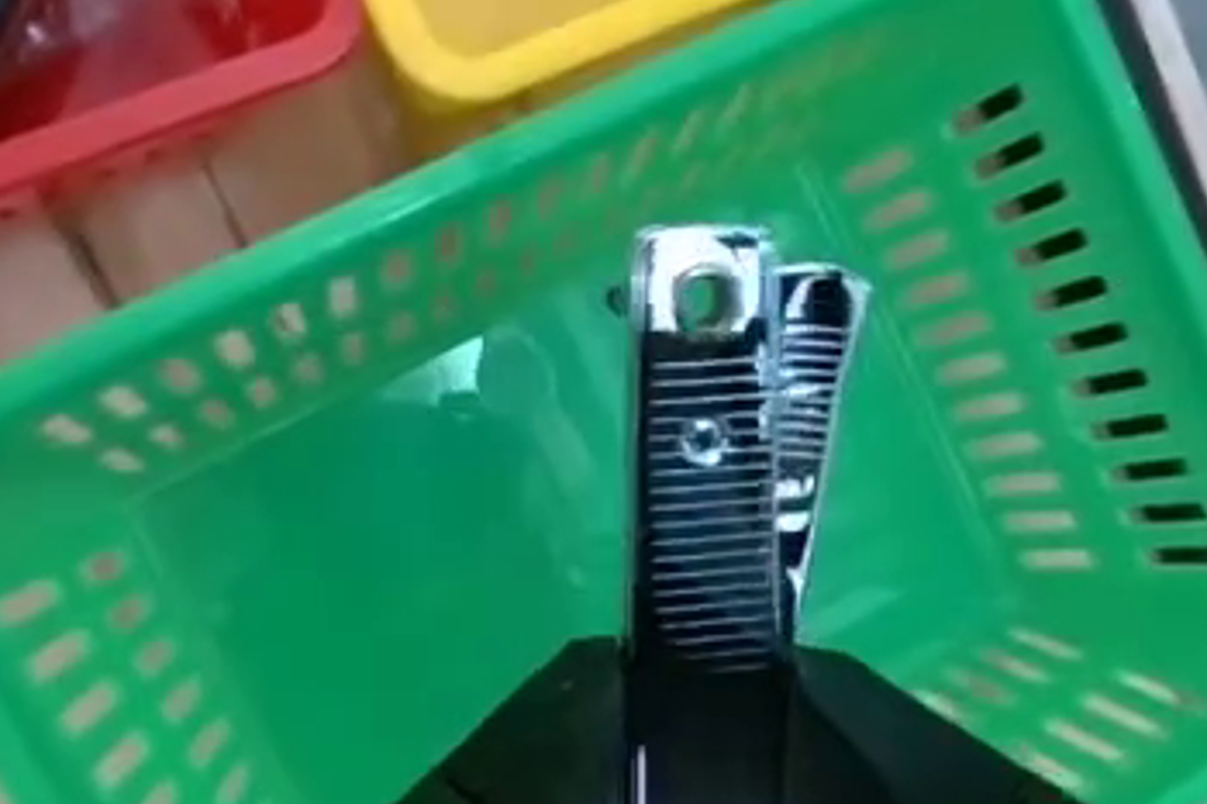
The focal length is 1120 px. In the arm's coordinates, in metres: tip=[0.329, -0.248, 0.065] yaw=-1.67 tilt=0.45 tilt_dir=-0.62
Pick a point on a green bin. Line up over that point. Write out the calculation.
Green bin: at (322, 557)
Spot straight below the gripper: (707, 676)
Error right in the picture ≈ -0.036 m
Error up in the picture ≈ 0.009 m
Picture right, in the arm's axes = (cos(yaw), sin(yaw)) = (cos(-1.67), sin(-1.67)) = (-0.099, -0.995)
Picture up, in the arm's axes = (-sin(yaw), cos(yaw)) = (0.995, -0.099)
Move = error right * picture right + error up * picture up = -0.036 * (-0.099, -0.995) + 0.009 * (0.995, -0.099) = (0.013, 0.035) m
Goal = tip + move = (0.329, -0.248) + (0.013, 0.035) = (0.342, -0.213) m
Distance to move = sqrt(0.013^2 + 0.035^2) = 0.037 m
Lined up to begin with (within 0.02 m)? 0.037 >= 0.02, so no
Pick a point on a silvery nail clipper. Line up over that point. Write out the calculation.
Silvery nail clipper: at (705, 519)
Spot straight below the gripper: (707, 676)
Error right in the picture ≈ -0.004 m
Error up in the picture ≈ 0.016 m
Picture right, in the arm's axes = (cos(yaw), sin(yaw)) = (cos(-1.67), sin(-1.67)) = (-0.099, -0.995)
Picture up, in the arm's axes = (-sin(yaw), cos(yaw)) = (0.995, -0.099)
Move = error right * picture right + error up * picture up = -0.004 * (-0.099, -0.995) + 0.016 * (0.995, -0.099) = (0.016, 0.002) m
Goal = tip + move = (0.329, -0.248) + (0.016, 0.002) = (0.345, -0.246) m
Distance to move = sqrt(0.016^2 + 0.002^2) = 0.016 m
Lined up to begin with (within 0.02 m)? 0.016 < 0.02, so yes
